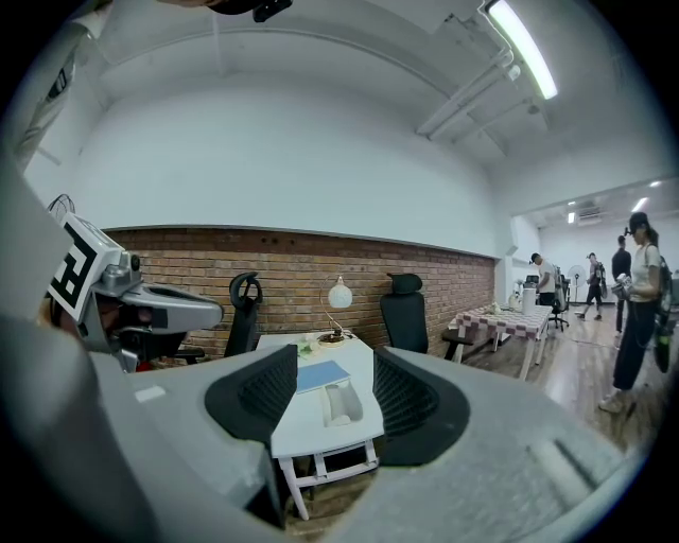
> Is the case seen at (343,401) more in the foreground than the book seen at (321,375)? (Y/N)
Y.
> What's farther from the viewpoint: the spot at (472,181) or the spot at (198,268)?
The spot at (472,181).
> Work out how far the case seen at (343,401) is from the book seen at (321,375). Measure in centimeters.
15.2 cm.
